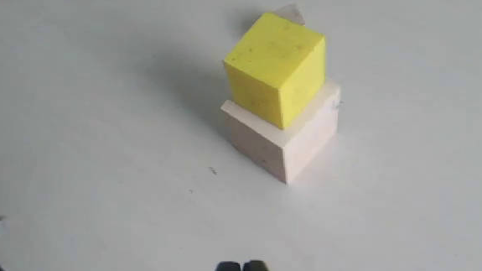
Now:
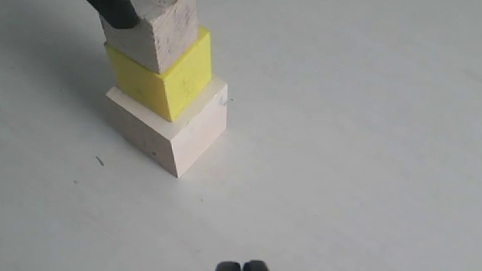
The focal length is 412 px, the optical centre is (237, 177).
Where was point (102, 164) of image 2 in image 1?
[215, 174]
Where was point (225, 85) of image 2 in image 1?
[338, 87]
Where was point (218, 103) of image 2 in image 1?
[330, 107]
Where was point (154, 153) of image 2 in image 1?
[264, 162]
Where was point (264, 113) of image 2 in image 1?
[377, 115]
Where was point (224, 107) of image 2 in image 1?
[335, 111]
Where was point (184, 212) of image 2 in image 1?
[297, 220]
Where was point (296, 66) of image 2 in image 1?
[411, 63]
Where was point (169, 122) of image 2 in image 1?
[281, 129]
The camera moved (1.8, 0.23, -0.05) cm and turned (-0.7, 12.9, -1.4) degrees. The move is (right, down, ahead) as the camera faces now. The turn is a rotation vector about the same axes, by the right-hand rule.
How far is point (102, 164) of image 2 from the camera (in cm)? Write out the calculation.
In image 1: (215, 174)
Lens distortion: small
Corrected for the turn = (215, 174) rotated by (0.7, -12.9, 1.4) degrees = (119, 167)
Disparity in x = 119 - 102 = 17 px
Pixels from centre = 119 - 237 = -118 px
Depth = (focal length * move right - pixels from centre * move ahead) / disparity = (412 * 1.8 - (-118) * (-0.05)) / 17 = (741.6 - 5.9) / 17 = 735.7 / 17 = 43.3 cm
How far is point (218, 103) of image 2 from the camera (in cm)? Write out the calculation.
In image 1: (330, 107)
Lens distortion: small
Corrected for the turn = (330, 107) rotated by (0.7, -12.9, 1.4) degrees = (237, 105)
Disparity in x = 237 - 218 = 19 px
Pixels from centre = 237 - 237 = 0 px
Depth = (focal length * move right - pixels from centre * move ahead) / disparity = (412 * 1.8 - 0 * (-0.05)) / 19 = (741.6 - 0) / 19 = 741.6 / 19 = 39.0 cm
